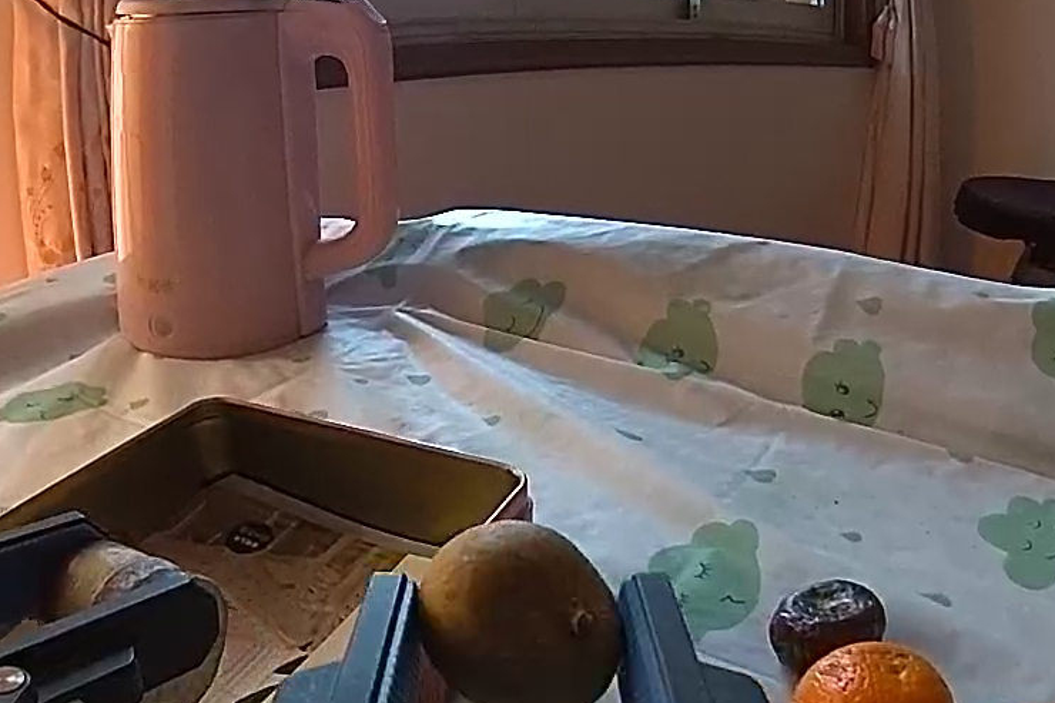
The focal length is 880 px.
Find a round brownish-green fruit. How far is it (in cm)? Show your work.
Location: (519, 621)
Edges: (421, 621), (619, 621)
Span in pixels = 619 - 421 = 198 px
True span ≈ 2.6 cm
Depth = focal length * true span / span in pixels = 880 * 2.6 / 198 = 11.6 cm
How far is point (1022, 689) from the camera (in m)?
0.237
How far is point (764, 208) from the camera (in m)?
2.051
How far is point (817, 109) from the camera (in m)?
2.082
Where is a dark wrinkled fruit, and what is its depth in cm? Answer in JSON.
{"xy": [829, 613], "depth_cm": 25.3}
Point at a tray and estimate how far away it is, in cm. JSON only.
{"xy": [409, 492], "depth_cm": 32.0}
